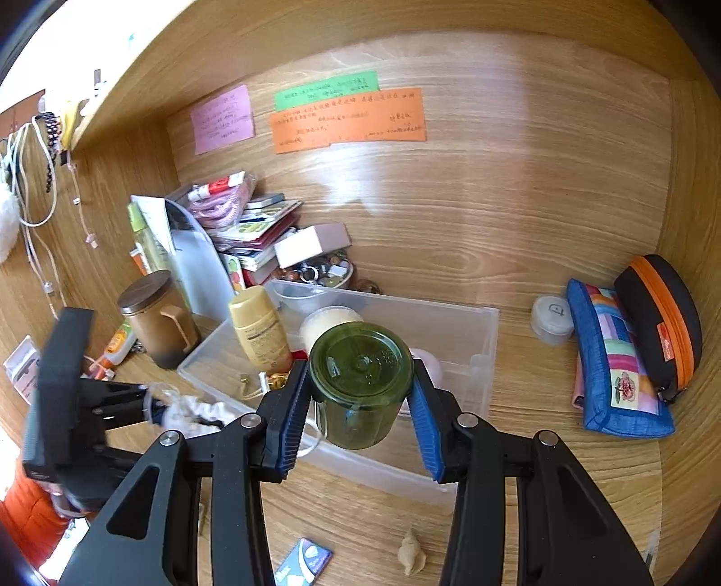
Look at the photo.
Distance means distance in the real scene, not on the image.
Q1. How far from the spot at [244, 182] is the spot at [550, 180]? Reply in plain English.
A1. They're about 36.6 centimeters apart.

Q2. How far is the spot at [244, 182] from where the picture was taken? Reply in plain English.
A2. Close to 31.9 centimeters.

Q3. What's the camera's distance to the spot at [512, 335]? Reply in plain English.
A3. About 29.0 centimeters.

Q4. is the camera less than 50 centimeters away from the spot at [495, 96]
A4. yes

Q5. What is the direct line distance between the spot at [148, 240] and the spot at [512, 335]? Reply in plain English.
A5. My estimate is 50.9 centimeters.

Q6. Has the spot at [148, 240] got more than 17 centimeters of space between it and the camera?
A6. yes

